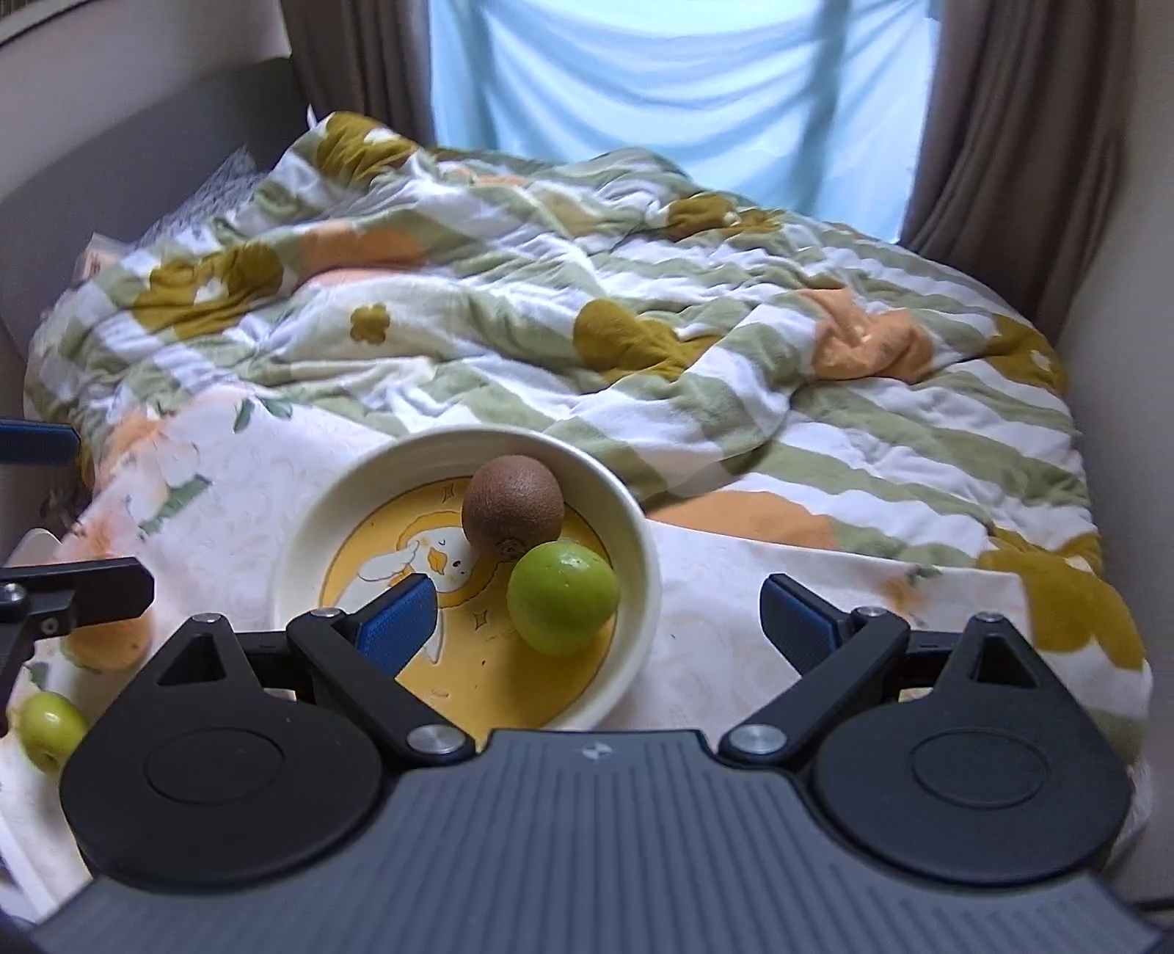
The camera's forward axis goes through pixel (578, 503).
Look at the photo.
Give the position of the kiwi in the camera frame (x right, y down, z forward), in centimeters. [-4.0, 2.9, 26.3]
